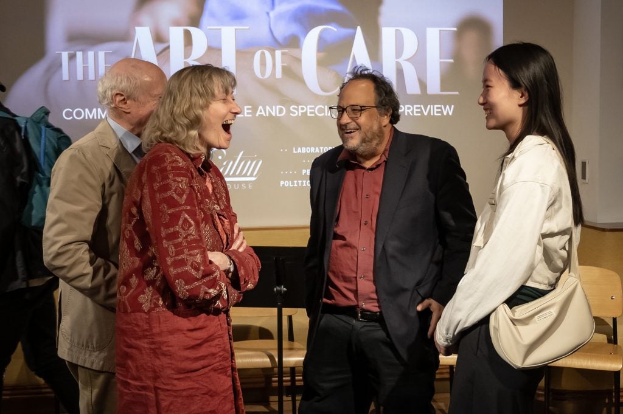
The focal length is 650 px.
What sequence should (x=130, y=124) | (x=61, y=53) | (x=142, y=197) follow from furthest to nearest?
(x=61, y=53) > (x=130, y=124) > (x=142, y=197)

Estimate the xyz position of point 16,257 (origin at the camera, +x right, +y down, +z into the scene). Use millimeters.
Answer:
(-1244, 213, 2729)

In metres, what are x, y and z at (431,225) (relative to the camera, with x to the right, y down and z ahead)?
(0.46, 0.07, 2.47)

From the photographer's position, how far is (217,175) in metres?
2.13

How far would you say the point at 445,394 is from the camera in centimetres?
440

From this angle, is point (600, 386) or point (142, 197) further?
point (600, 386)

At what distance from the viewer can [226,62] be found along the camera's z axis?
4.15m

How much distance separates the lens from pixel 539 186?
69.7 inches

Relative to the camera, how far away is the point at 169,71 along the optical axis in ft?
13.5

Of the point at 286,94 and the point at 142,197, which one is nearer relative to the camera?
the point at 142,197

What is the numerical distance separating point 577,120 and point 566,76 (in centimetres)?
30

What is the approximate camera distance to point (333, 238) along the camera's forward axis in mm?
2553

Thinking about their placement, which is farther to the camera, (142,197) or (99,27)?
(99,27)

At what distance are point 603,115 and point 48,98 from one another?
352 cm

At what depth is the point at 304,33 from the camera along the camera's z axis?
4.18 meters

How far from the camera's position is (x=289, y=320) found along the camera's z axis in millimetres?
4246

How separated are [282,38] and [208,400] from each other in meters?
2.86

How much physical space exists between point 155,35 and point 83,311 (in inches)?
95.7

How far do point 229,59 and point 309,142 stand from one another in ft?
2.43

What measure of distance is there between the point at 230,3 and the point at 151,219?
2736 mm

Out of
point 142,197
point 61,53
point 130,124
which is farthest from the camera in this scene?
point 61,53

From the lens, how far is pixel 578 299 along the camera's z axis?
6.06 feet

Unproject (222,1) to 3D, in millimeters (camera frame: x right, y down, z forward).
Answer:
(-563, -1308, 4113)
